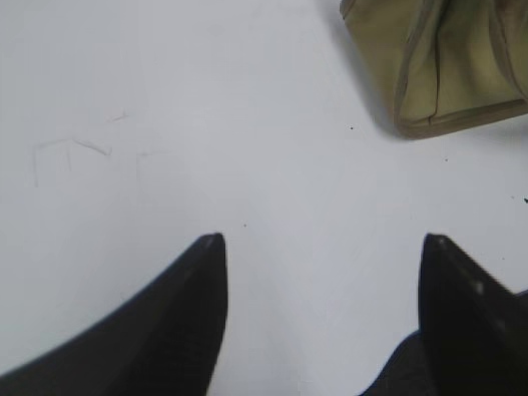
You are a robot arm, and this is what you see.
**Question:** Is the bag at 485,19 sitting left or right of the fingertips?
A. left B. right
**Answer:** B

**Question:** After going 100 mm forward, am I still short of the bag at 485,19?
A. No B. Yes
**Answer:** B

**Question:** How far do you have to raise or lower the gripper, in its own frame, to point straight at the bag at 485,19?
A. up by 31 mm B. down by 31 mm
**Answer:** A

